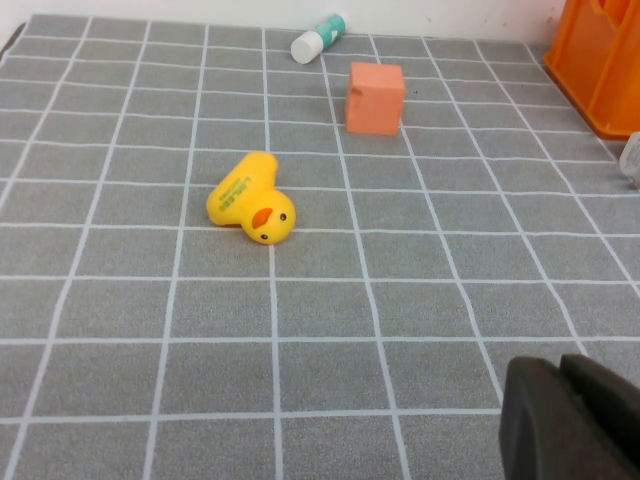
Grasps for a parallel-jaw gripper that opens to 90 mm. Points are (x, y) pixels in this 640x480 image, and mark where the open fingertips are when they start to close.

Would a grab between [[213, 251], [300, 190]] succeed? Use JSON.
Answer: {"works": true}

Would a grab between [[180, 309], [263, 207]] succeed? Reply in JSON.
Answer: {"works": false, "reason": "finger_hits_object"}

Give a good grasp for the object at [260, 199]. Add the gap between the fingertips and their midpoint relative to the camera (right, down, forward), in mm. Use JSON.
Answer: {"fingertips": [[188, 216], [313, 221]], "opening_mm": 68, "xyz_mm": [-36, -16, 331]}

